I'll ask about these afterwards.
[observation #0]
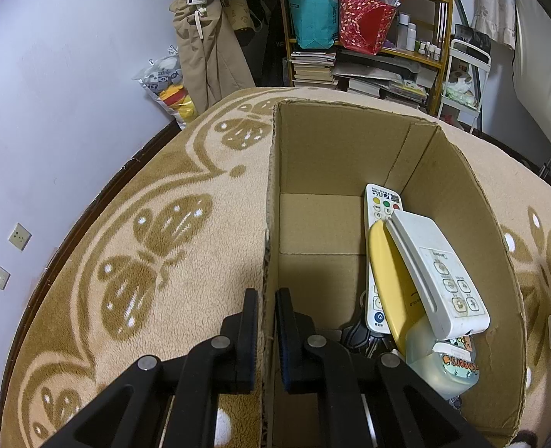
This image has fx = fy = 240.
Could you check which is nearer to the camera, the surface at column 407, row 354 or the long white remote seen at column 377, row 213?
the surface at column 407, row 354

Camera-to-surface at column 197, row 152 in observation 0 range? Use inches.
13.4 inches

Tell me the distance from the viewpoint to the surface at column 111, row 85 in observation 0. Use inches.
27.6 inches

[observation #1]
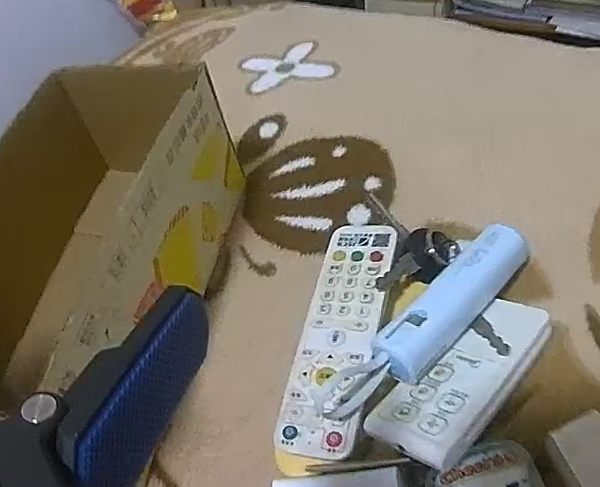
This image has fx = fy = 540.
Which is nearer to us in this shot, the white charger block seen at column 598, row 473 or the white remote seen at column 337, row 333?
the white charger block

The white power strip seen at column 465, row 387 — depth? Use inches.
9.8 inches

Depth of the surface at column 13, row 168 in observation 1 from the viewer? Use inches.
13.9 inches

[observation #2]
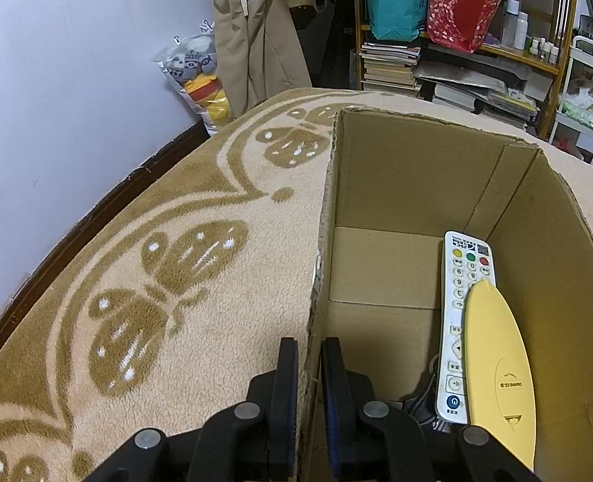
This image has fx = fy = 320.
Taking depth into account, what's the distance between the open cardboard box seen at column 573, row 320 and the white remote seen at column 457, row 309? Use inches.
3.0 inches

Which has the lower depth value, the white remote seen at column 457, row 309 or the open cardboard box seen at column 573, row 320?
the open cardboard box

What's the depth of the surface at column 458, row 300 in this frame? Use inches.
7.3 inches

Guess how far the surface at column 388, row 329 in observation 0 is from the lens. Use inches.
5.5 inches

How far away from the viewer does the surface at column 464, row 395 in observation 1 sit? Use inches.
9.6 inches

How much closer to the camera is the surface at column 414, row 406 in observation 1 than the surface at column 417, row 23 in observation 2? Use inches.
20.0 inches

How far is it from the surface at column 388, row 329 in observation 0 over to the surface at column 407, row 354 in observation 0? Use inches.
1.0 inches

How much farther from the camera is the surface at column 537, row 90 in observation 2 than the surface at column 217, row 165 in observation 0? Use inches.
17.5 inches

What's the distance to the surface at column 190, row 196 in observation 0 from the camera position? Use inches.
11.1 inches

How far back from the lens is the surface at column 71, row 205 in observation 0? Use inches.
28.8 inches

